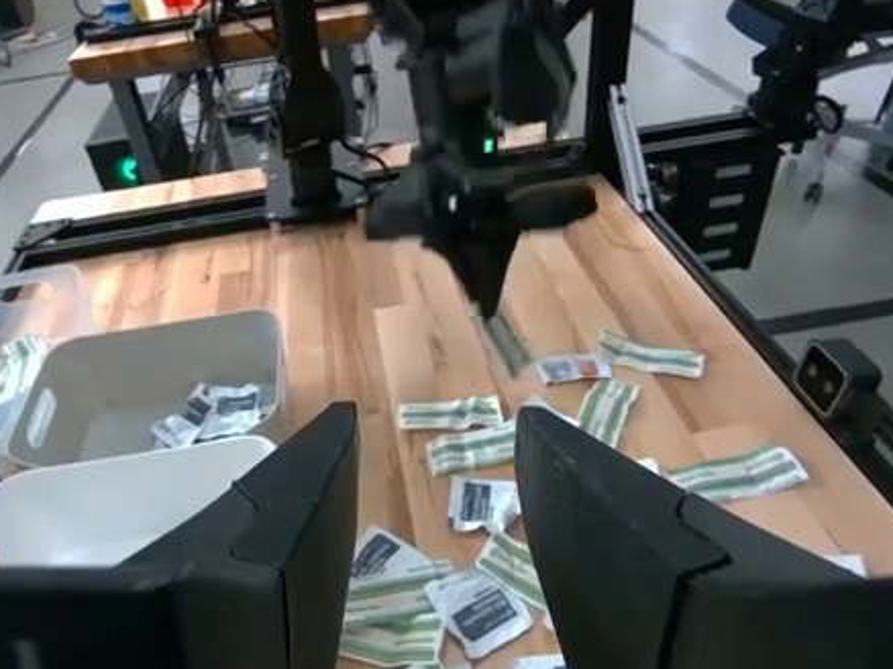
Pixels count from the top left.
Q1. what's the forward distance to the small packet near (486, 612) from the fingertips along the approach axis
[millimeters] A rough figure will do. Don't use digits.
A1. two hundred twenty-five millimetres

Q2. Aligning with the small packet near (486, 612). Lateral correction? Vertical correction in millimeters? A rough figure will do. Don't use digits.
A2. right: fifty millimetres and down: two hundred forty-six millimetres

